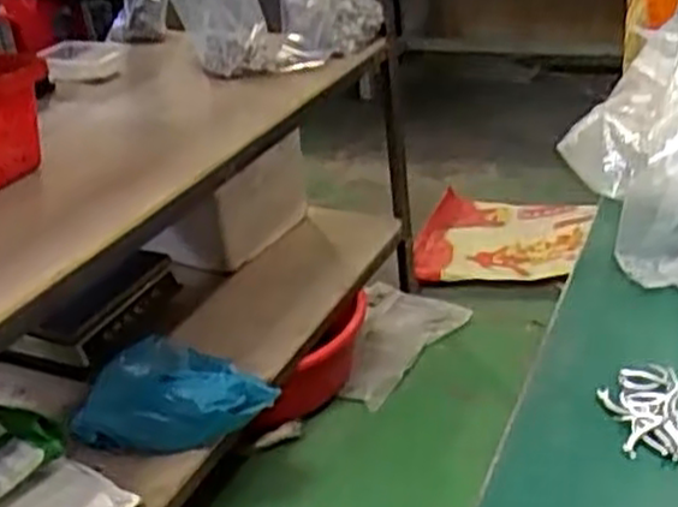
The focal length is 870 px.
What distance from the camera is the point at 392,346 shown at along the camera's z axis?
1.782 metres

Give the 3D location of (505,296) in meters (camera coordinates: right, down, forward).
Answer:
(0.347, 0.090, 1.822)

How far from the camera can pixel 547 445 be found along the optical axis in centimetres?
43.4

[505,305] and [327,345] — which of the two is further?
[505,305]

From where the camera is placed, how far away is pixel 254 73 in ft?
4.902

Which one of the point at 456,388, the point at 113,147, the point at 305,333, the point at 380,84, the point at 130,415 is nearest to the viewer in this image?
the point at 130,415

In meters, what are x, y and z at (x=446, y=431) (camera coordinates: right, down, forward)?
(0.193, 0.320, 1.552)

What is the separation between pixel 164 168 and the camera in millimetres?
1214

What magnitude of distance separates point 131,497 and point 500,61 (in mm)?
2133

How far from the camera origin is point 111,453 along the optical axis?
1251mm

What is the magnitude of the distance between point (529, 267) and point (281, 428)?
0.673 m

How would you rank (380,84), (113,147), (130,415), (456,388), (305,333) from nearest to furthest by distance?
(130,415) → (113,147) → (305,333) → (456,388) → (380,84)

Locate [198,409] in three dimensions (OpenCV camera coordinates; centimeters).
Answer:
(-19.5, 21.6, 119.4)

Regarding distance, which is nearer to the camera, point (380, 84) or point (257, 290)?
point (257, 290)

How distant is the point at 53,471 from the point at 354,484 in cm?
49.4

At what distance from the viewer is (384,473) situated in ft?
4.756

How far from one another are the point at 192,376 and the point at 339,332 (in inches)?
13.67

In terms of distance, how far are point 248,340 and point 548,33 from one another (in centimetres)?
170.3

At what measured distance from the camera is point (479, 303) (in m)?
1.825

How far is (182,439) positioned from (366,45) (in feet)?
2.413

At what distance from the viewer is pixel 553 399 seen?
0.461 meters

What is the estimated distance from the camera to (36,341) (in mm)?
1399

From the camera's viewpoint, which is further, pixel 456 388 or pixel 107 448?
pixel 456 388
